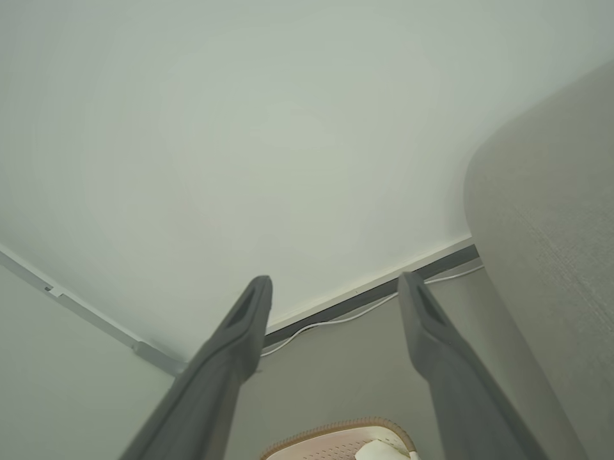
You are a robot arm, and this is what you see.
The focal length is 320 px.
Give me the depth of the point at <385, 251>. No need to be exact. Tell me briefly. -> Estimated at 755 mm.
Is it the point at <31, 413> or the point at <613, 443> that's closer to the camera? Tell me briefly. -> The point at <613, 443>.
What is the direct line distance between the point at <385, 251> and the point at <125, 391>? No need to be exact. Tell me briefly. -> Best guess: 815 mm.
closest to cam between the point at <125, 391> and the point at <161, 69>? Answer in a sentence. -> That would be the point at <161, 69>.
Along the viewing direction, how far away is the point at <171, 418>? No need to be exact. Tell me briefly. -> Approximately 61 mm.
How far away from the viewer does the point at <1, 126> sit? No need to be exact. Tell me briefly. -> Roughly 645 mm.
